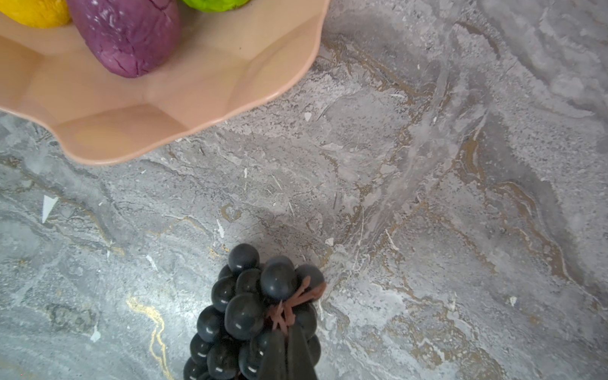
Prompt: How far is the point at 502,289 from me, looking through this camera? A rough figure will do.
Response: 20 cm

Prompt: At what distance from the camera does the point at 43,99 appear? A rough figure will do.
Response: 12 cm

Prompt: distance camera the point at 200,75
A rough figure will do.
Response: 15 cm

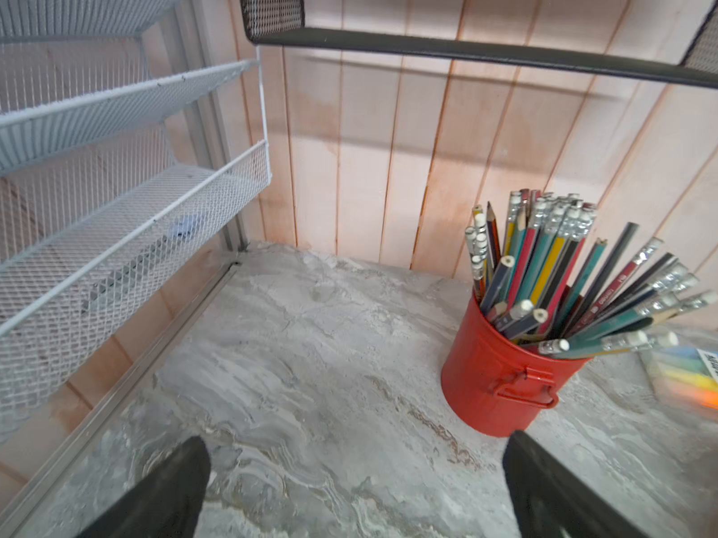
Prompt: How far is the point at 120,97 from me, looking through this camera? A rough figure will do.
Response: 15 cm

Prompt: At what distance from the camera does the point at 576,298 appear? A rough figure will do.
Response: 25 cm

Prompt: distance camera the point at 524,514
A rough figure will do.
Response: 8 cm

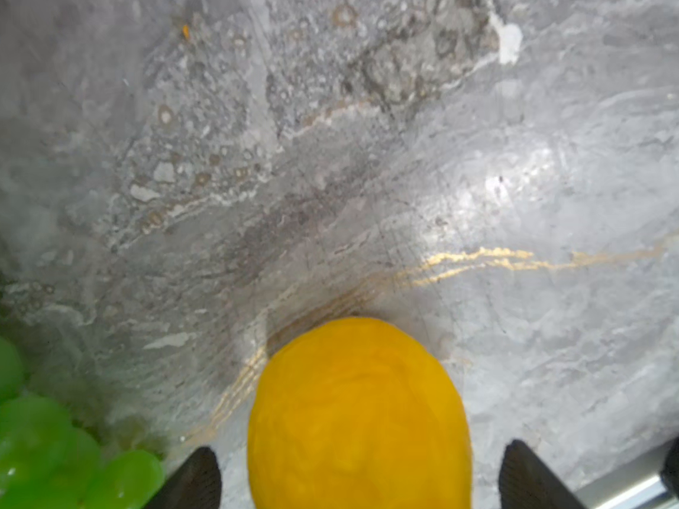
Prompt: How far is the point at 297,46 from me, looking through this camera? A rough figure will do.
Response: 9 cm

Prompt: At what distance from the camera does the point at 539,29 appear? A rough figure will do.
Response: 9 cm

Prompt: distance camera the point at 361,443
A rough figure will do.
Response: 7 cm

